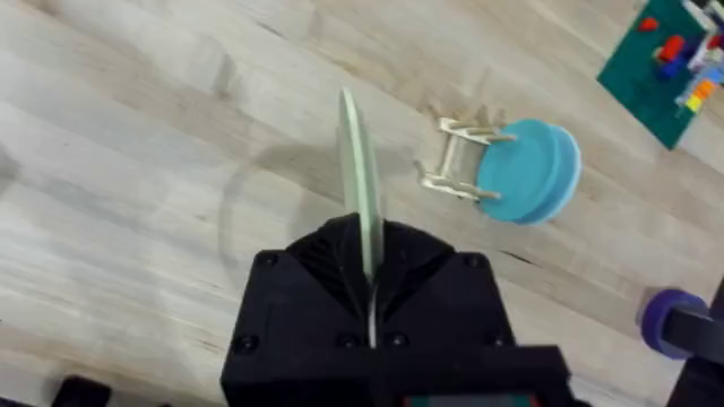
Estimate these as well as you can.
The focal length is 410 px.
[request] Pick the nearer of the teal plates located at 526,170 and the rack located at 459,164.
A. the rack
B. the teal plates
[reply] B.
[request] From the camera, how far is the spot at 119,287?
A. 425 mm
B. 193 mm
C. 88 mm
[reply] A.
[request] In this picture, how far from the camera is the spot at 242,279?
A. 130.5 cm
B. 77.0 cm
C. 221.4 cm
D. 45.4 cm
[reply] D.
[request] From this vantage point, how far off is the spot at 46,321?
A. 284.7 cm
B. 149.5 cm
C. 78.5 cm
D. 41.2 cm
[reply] D.
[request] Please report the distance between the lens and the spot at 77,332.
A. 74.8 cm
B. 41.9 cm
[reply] B.
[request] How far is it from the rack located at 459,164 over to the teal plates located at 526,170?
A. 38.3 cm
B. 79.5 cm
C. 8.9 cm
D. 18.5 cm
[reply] C.
